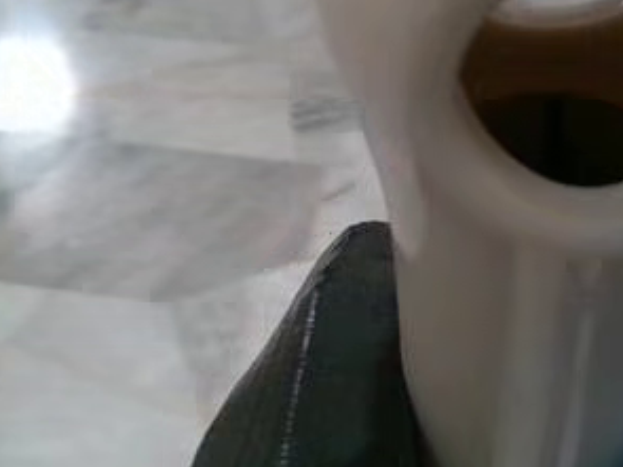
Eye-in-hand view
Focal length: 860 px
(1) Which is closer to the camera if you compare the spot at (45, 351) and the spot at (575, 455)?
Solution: spot at (575, 455)
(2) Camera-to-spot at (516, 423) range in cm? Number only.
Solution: 6.2
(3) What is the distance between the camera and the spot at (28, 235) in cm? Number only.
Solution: 123.2
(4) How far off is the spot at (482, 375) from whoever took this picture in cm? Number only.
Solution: 6.0
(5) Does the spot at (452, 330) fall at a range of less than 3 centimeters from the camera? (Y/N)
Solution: N.
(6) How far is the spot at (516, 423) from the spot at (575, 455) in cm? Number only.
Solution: 0.6
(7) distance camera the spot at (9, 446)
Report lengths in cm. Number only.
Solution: 98.6
